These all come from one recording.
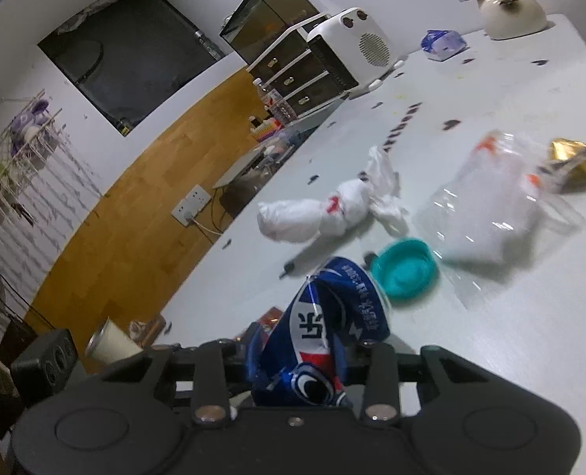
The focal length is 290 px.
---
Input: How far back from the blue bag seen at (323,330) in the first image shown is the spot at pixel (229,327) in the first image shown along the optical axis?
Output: around 231 mm
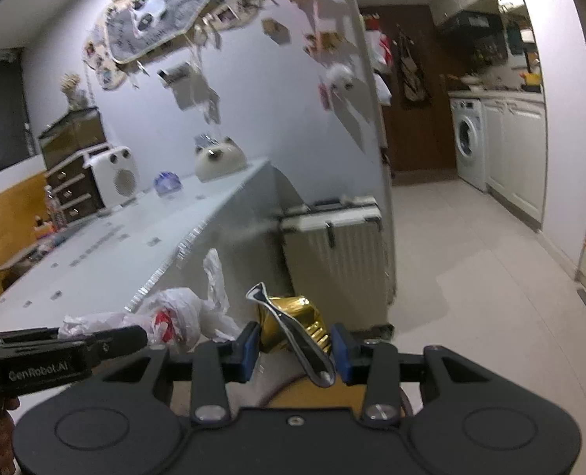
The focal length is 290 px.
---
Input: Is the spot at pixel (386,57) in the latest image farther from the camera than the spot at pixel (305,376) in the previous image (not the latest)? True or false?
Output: true
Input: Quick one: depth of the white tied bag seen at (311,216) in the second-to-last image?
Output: around 299 mm
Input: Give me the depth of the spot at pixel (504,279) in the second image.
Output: around 1192 mm
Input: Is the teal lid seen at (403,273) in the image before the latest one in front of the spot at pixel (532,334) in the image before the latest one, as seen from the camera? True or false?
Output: false
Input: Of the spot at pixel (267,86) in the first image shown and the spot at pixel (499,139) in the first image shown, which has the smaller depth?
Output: the spot at pixel (499,139) in the first image shown
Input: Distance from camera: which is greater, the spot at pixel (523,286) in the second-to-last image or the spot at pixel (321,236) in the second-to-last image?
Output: the spot at pixel (321,236) in the second-to-last image
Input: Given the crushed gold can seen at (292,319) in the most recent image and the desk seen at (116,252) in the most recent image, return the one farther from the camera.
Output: the desk
